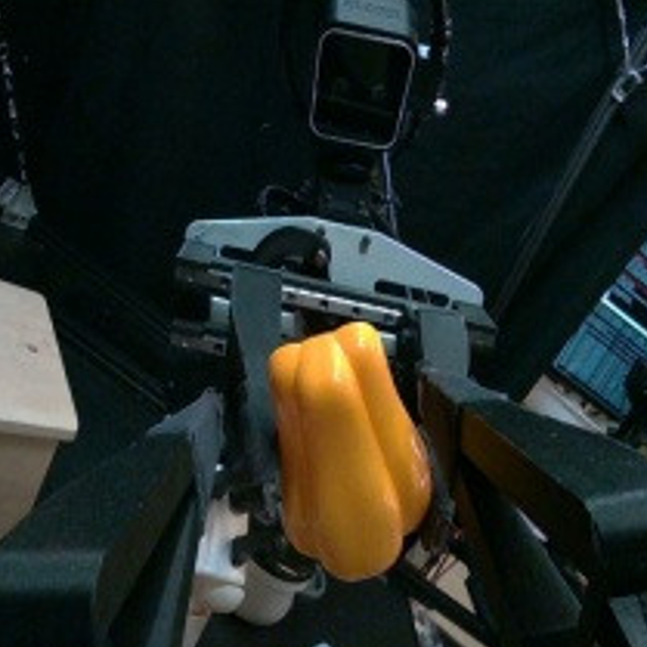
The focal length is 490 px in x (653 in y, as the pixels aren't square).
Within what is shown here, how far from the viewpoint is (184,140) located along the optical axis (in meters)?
0.755

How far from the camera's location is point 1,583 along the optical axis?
6.8cm

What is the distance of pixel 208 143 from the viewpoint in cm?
75.8

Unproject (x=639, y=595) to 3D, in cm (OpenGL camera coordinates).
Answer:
(4.7, -3.0, -7.2)

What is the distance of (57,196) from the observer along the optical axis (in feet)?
2.536

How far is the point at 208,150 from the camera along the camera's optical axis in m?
0.760

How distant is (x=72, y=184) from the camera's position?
2.524ft

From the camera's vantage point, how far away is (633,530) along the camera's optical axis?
2.87 inches

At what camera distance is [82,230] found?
0.784 m

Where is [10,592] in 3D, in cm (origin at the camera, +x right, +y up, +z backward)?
(-4.5, -2.9, -6.8)

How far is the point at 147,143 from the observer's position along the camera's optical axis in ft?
2.481
